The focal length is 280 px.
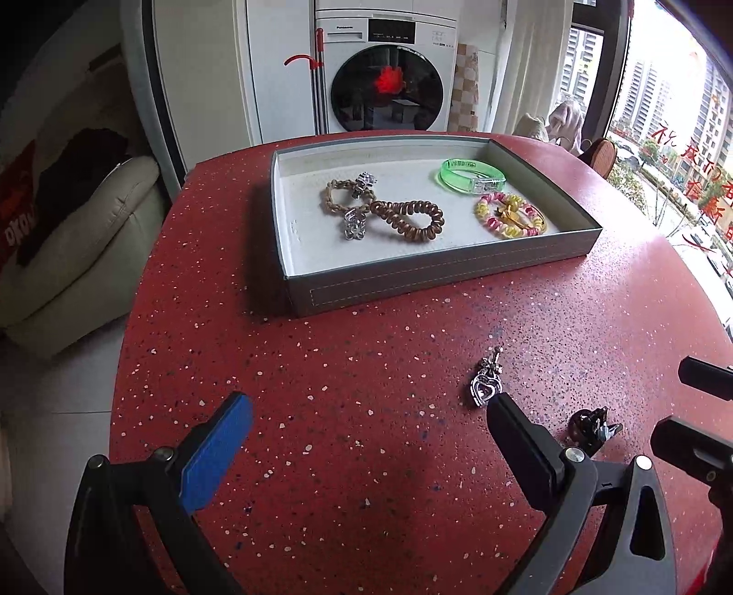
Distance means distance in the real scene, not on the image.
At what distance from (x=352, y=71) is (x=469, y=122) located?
0.654 m

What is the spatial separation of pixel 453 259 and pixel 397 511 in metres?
0.148

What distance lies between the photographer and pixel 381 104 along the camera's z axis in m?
0.972

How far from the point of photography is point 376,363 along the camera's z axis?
160 millimetres

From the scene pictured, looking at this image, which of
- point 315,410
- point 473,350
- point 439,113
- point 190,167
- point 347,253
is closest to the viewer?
point 315,410

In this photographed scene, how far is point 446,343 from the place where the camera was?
16.7 cm

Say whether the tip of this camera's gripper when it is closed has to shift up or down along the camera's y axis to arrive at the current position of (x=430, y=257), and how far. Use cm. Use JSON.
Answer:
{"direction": "up", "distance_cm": 6.8}

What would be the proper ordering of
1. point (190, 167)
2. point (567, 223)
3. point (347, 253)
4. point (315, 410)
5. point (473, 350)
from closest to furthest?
point (315, 410) < point (473, 350) < point (347, 253) < point (567, 223) < point (190, 167)

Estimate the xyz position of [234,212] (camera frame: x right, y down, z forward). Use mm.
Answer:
(-140, -104, 257)

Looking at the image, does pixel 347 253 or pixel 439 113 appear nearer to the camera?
pixel 347 253

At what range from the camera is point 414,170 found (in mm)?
295

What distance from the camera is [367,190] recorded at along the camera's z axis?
0.250 m

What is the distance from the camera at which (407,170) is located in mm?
295

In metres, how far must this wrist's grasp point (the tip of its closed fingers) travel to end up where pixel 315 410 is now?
0.036

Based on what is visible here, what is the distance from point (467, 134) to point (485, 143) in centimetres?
12.9

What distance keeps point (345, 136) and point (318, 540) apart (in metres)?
0.477

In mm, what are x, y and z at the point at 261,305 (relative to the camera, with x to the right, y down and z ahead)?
(-74, -5, 185)

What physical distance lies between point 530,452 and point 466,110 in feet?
4.987

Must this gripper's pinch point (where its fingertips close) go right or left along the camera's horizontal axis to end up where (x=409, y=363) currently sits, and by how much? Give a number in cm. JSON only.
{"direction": "right", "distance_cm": 2.3}

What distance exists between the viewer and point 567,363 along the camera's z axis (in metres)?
0.156

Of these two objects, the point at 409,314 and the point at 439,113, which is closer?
the point at 409,314

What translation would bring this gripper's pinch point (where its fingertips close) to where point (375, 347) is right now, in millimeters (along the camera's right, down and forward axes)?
(4, -15, 35)

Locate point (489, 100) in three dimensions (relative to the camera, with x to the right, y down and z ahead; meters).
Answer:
(0.655, -1.162, 1.112)

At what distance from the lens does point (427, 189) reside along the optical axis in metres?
0.268

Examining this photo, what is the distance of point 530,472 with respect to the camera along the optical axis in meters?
0.068

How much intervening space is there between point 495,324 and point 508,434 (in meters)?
0.102

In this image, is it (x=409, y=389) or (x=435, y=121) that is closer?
(x=409, y=389)
